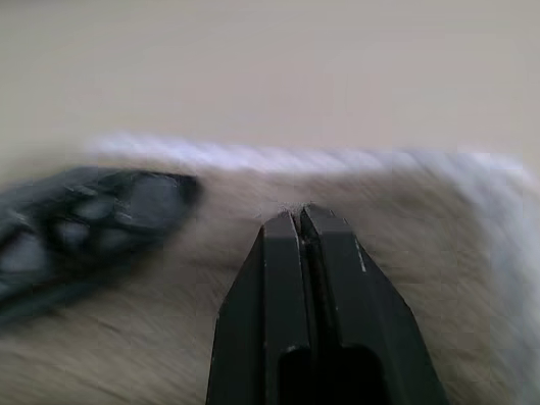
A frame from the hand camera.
Behind the point at x=178, y=284, at a greater camera distance, sits the point at x=155, y=159, by 24 mm.
The camera sees the point at x=308, y=224 at a depth of 84 mm.
The camera is separated from the point at x=92, y=381 by 86 mm.
